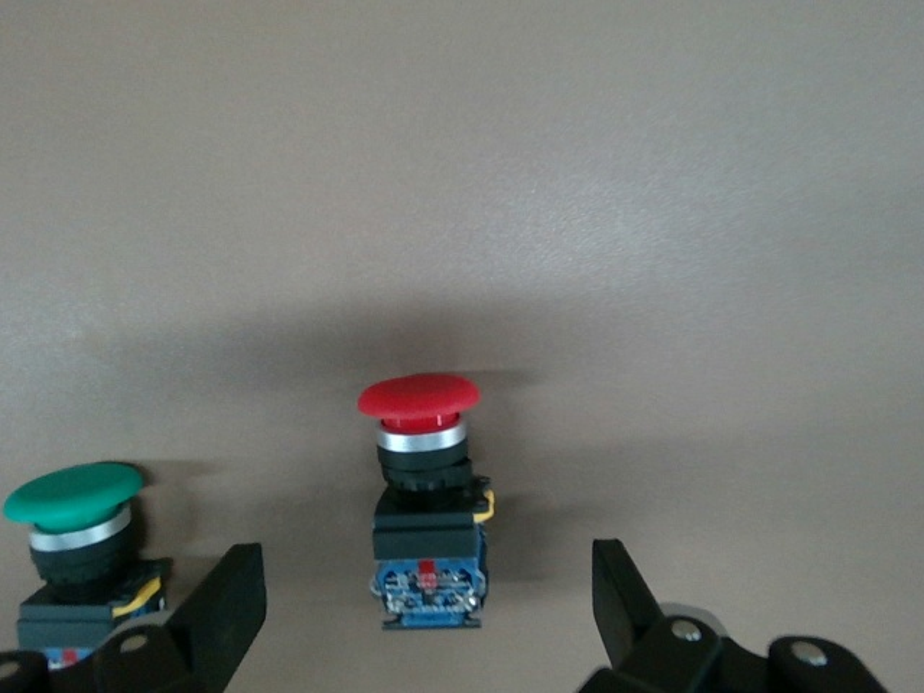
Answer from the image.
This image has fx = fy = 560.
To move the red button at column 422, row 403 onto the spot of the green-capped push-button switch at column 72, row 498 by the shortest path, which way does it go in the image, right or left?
Left

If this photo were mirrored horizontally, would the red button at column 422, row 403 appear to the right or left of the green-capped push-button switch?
Left

